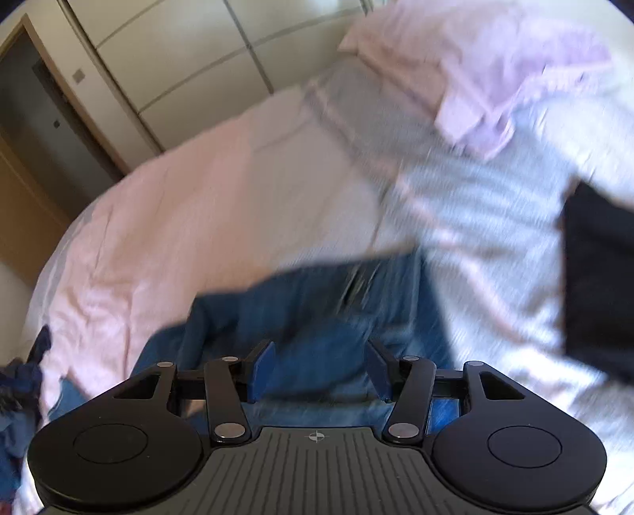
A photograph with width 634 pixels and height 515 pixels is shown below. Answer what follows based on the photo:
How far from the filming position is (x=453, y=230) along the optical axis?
0.407m

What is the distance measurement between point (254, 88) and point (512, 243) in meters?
2.020

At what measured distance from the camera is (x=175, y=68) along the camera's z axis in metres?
1.460

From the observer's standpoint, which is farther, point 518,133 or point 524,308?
point 518,133

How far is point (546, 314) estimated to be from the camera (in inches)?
11.34

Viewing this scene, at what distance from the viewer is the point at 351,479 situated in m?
0.043

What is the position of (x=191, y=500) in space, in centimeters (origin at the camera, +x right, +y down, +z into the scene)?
(-2.2, 3.9, 3.6)

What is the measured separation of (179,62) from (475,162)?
2.000m

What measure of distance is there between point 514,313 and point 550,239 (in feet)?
0.470

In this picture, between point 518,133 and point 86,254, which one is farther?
point 86,254

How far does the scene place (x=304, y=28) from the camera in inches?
58.40

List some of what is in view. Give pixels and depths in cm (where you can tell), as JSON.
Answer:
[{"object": "pale wardrobe", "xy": [190, 60], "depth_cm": 145.2}, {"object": "lilac pillow", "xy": [495, 60], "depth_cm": 35.5}, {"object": "bed", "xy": [190, 222]}, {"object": "dark folded garment", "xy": [598, 277]}, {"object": "brown doorway", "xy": [36, 131]}, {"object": "jeans", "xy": [317, 313]}]

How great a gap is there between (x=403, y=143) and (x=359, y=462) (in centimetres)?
62.3

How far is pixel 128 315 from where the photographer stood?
0.570m

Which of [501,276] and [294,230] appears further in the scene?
[294,230]

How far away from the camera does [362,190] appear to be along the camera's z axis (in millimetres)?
529

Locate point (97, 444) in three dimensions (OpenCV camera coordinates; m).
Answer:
(-0.048, 0.036, 0.042)

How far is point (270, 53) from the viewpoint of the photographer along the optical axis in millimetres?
1582
